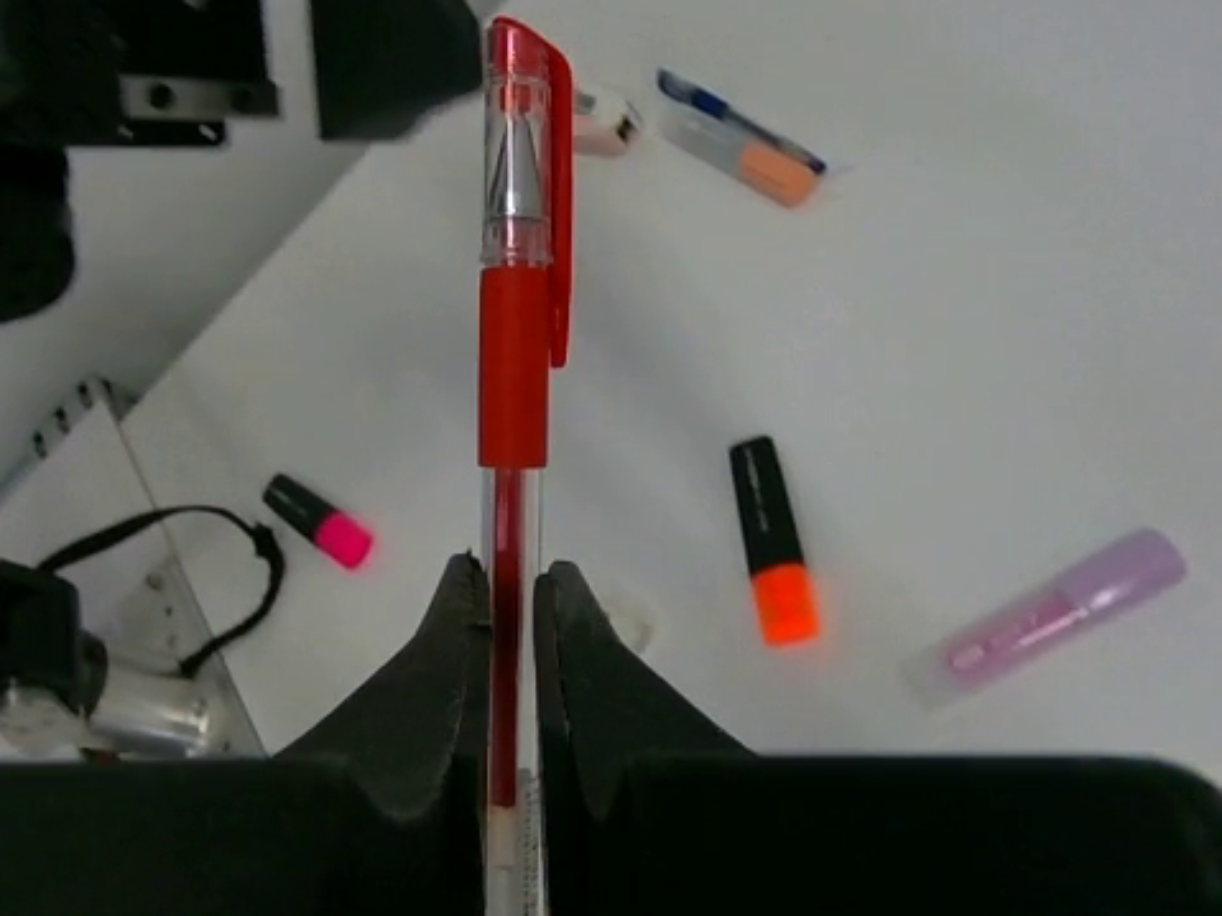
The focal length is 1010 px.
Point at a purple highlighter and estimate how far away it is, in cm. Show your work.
Location: (1121, 575)
Edges: (917, 689), (1174, 546)
Size in pixels = √((1174 − 917)² + (689 − 546)²) = 294 px
Real size ≈ 11.7 cm
Distance = focal length × real size / size in pixels = 1010 × 11.7 / 294 = 40.2 cm
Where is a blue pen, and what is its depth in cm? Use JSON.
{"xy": [674, 88], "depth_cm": 63.6}
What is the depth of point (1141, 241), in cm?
46.0
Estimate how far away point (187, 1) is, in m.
0.238
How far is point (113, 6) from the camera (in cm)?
22.4
